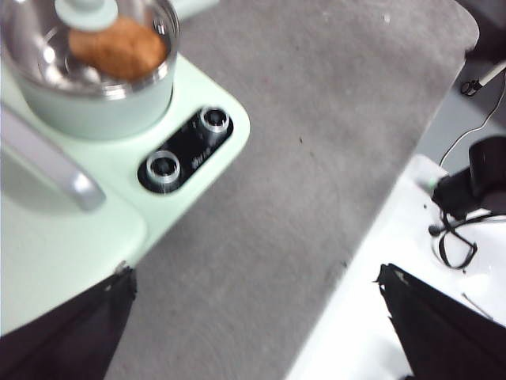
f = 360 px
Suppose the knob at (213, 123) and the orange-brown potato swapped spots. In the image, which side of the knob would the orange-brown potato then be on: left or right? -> right
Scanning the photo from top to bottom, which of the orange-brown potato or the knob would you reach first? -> the orange-brown potato
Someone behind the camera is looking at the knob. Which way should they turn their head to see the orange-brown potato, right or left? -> left
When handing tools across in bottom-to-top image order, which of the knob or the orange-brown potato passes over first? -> the knob
